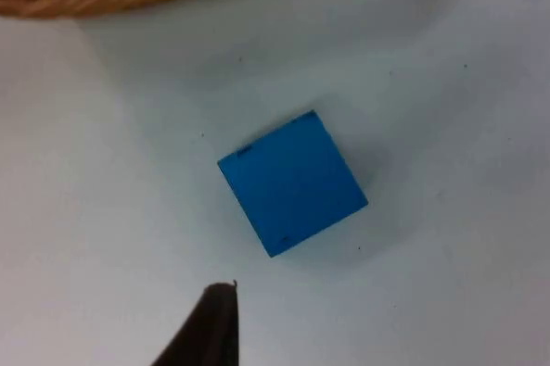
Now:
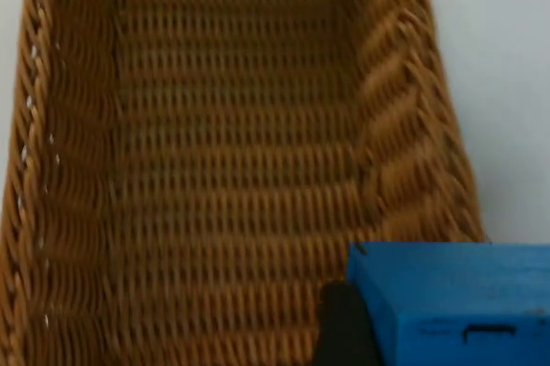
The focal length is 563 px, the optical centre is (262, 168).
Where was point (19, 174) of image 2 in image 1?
out of view
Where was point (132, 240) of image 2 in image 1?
out of view
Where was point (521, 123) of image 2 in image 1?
out of view
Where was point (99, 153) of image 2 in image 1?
out of view
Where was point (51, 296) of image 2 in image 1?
out of view
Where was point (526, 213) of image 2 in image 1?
out of view
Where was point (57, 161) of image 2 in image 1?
out of view
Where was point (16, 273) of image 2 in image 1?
out of view
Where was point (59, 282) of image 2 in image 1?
out of view
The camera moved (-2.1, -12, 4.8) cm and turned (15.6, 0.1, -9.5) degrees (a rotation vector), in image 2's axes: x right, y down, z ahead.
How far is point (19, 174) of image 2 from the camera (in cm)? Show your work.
In image 1: out of view, so can't triangulate
Depth: about 23.4 cm
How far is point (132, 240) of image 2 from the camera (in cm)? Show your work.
In image 1: out of view, so can't triangulate
Depth: about 28.3 cm
